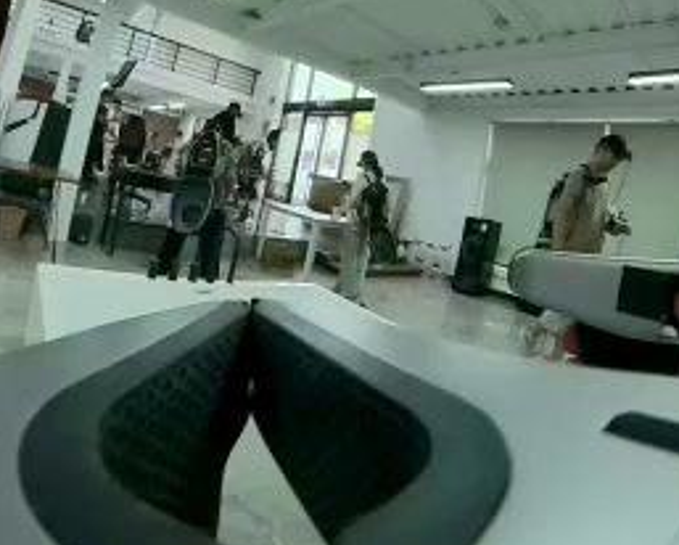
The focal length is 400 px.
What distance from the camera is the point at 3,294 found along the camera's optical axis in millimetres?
2060

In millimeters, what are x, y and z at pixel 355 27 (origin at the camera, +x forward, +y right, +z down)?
(4038, 282, -2736)

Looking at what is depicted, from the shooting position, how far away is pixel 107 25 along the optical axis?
3.01m

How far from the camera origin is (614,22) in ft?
10.20

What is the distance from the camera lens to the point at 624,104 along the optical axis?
16.574ft

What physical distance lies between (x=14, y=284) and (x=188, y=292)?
158.4 cm

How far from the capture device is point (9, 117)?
305.1 centimetres

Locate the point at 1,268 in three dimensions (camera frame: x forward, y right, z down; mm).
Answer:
(2366, -2377, 167)

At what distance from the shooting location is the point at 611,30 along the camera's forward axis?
325.8 cm

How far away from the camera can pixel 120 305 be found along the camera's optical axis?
1.31 meters

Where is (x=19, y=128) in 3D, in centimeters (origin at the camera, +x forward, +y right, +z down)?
(314.3, -328.8, -124.7)

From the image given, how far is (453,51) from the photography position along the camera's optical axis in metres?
4.42

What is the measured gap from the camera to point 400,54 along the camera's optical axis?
15.653ft
